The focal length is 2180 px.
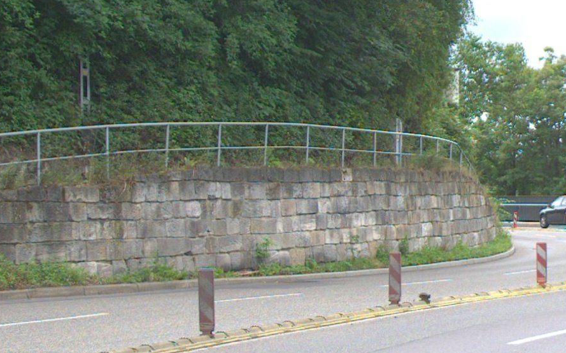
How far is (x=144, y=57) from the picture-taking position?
38.9m

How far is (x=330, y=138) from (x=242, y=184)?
8.01 meters

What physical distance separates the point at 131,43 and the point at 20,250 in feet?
23.3

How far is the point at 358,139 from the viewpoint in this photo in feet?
158

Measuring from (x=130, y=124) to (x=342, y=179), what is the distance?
214 inches

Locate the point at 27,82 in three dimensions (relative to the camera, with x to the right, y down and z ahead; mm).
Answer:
(-4126, -1505, 35417)

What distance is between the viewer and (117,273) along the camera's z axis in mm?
33829

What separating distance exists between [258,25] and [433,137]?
15174mm

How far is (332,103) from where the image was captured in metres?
45.9

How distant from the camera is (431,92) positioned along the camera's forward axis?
171 feet

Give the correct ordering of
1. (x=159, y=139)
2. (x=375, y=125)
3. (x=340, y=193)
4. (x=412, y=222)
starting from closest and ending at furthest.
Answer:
(x=159, y=139), (x=340, y=193), (x=412, y=222), (x=375, y=125)

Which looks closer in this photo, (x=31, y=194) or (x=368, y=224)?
(x=31, y=194)

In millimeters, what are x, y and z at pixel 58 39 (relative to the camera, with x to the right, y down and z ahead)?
(-3671, -2242, 35996)

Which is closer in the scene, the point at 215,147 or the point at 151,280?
the point at 151,280

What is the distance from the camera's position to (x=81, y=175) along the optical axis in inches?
1329

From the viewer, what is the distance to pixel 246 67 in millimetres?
42005

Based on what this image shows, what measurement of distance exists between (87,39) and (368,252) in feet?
31.0

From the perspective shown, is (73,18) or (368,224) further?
(368,224)

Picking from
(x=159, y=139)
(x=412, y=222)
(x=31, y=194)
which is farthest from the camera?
(x=412, y=222)

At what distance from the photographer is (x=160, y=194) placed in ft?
116

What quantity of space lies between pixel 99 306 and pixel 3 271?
330 centimetres

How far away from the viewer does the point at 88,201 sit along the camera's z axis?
3347cm

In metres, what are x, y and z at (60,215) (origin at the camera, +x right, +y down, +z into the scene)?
(-3.33, 0.58, 32.73)
